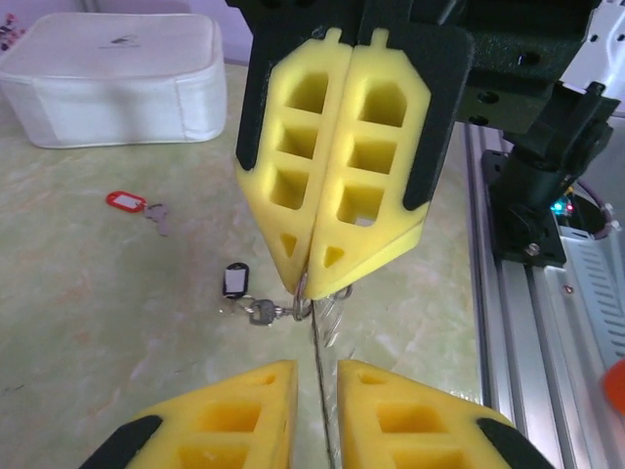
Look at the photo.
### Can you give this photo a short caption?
Yellow robot grippers above tagged keys

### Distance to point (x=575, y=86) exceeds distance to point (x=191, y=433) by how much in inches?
~10.6 inches

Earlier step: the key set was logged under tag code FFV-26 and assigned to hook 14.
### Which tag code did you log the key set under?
The key set was logged under tag code FFV-26.

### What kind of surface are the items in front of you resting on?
They are on a pale, marble-patterned tabletop.

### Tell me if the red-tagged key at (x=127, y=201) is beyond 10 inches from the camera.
Yes

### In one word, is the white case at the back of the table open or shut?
Shut

